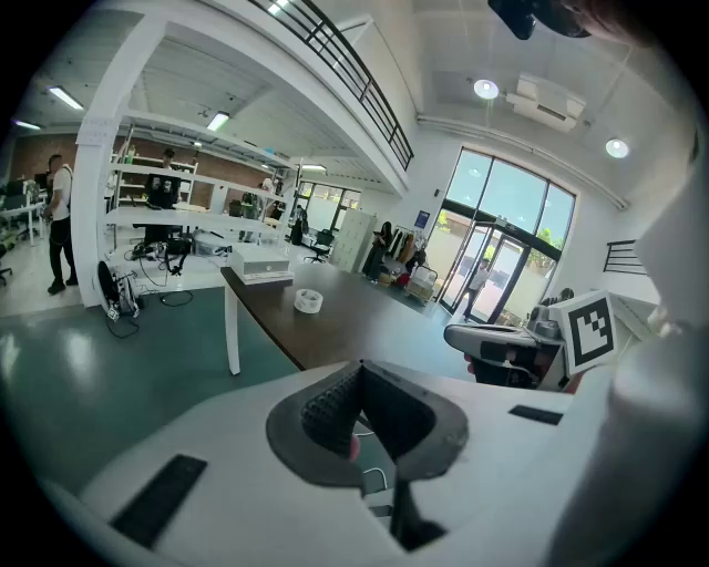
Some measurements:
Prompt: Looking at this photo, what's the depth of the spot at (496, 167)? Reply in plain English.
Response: The spot at (496, 167) sits 3.32 metres from the camera.

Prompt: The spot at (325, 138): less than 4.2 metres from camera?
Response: Yes

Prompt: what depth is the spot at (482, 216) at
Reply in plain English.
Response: In camera coordinates, the spot at (482, 216) has a depth of 3.77 metres.

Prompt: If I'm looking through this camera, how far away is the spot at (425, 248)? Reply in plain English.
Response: Relative to the camera, the spot at (425, 248) sits at a depth of 4.46 metres.

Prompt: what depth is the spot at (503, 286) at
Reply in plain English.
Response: The spot at (503, 286) has a depth from the camera of 3.72 metres.

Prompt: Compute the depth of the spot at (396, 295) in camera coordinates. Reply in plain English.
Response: Looking through the camera, the spot at (396, 295) is about 3.90 metres away.

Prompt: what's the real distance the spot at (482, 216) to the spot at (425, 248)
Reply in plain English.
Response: A straight line from the spot at (482, 216) to the spot at (425, 248) would be 1.84 metres long.

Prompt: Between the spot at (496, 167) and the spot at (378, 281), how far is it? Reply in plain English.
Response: The real-world distance between the spot at (378, 281) and the spot at (496, 167) is approximately 4.75 metres.

